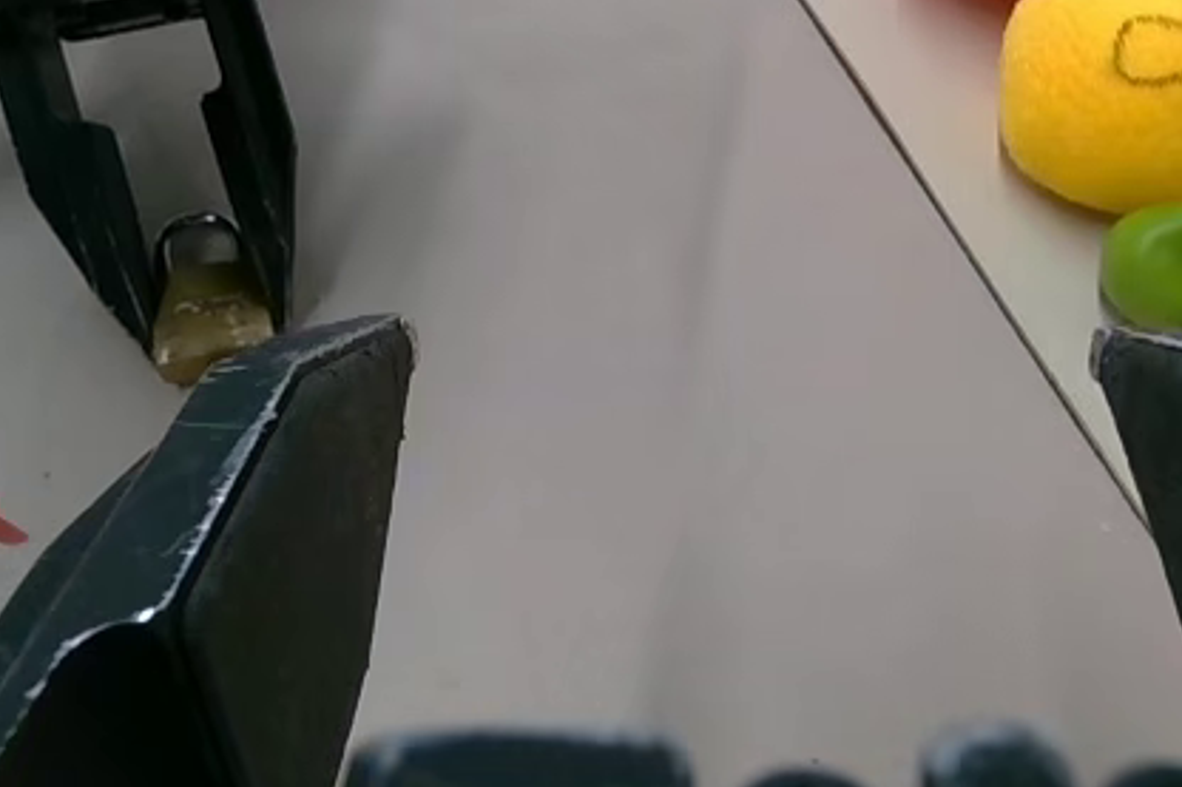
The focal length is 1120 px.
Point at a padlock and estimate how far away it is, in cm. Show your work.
Location: (208, 311)
Endpoints: (153, 317), (251, 270)
Span in the image = √((251 − 153)² + (317 − 270)²) = 109 px
Actual span ≈ 2.0 cm
Distance from the camera = focal length × actual span ÷ span in the image = 1120 × 2.0 ÷ 109 = 20.6 cm
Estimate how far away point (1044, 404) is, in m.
0.235
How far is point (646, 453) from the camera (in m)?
0.222
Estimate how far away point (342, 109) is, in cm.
26.4
